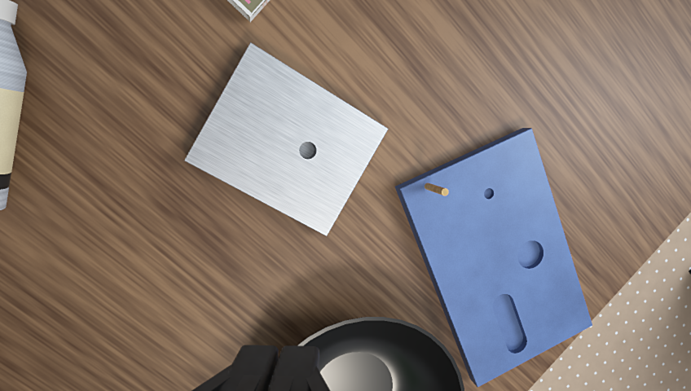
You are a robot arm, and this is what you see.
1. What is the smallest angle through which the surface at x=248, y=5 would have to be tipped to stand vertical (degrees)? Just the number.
90
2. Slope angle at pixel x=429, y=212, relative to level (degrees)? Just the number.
0
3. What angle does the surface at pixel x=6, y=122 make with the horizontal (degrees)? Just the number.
71
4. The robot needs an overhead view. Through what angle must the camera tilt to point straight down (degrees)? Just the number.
15
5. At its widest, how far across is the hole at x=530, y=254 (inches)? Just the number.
1
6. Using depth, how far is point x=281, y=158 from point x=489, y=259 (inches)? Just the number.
8
